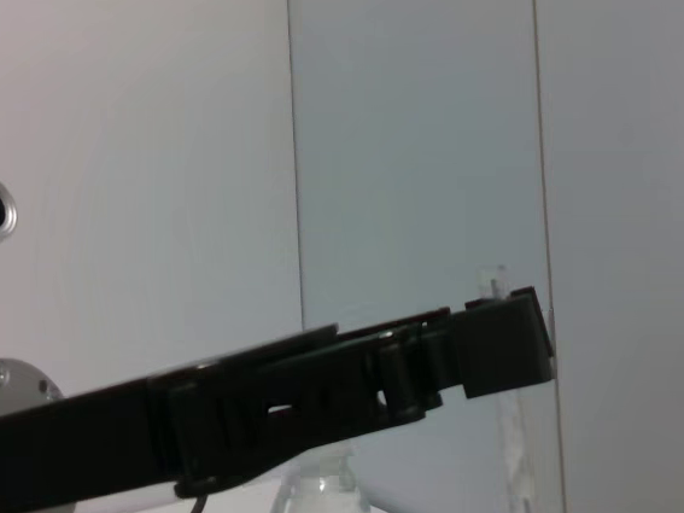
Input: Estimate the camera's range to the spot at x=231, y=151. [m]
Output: 0.830m
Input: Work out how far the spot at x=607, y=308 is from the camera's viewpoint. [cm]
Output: 50.4cm
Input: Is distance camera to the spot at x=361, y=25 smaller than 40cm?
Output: No
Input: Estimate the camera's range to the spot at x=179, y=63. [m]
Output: 0.799m
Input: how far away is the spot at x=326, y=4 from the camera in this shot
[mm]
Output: 793mm
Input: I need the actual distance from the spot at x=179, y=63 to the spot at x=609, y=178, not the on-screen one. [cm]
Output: 49.5cm
